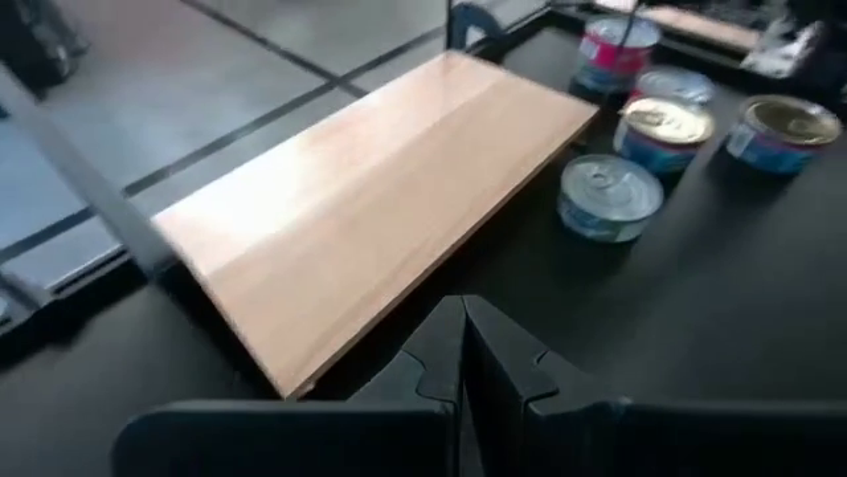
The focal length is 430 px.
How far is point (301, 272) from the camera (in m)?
0.306
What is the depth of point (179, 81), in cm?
222.4
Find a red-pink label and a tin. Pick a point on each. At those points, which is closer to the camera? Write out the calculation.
Red-pink label: pixel (598, 51), depth ≈ 52.2 cm
Tin: pixel (610, 196), depth ≈ 38.2 cm
Depths: 38.2 < 52.2
Closer to the camera: tin
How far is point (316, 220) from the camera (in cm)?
33.8
